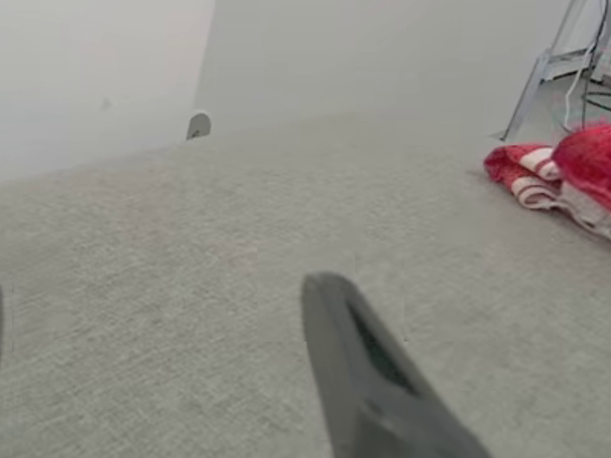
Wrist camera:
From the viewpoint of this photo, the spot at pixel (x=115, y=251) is 25.2 centimetres away.
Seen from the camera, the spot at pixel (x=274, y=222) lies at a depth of 29.4 centimetres.
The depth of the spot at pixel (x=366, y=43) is 92.4 centimetres.
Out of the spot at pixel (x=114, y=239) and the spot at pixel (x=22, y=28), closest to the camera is the spot at pixel (x=114, y=239).
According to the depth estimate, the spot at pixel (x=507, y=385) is 24.2 centimetres from the camera.
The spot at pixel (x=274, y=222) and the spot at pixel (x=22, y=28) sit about 25.2 centimetres from each other.
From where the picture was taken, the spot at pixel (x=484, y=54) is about 121.3 centimetres away.
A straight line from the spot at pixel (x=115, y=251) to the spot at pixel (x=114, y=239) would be 0.8 centimetres long.
